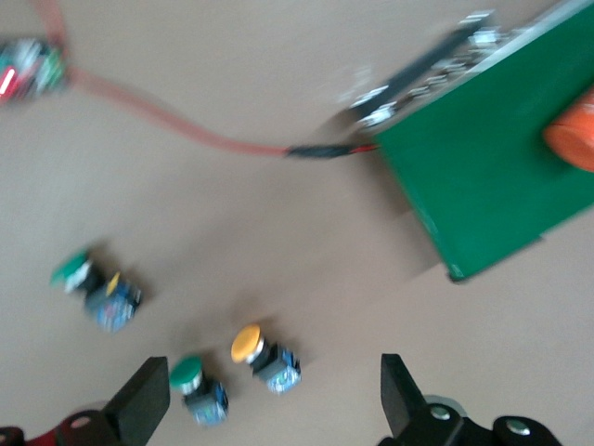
Measured against the green button @ <188, 367>, the orange cylinder falls to the right in the image.
Moving the yellow-capped button @ <246, 341> over to the orange cylinder requires a horizontal shift in the frame to the right.
In this shot, the vertical image direction of the yellow-capped button @ <246, 341> with respect to the orange cylinder is down.
the on-screen vertical direction for getting the green button @ <188, 367> to the orange cylinder is up
the orange cylinder is the destination; in depth from the camera, the green button @ <188, 367> goes closer
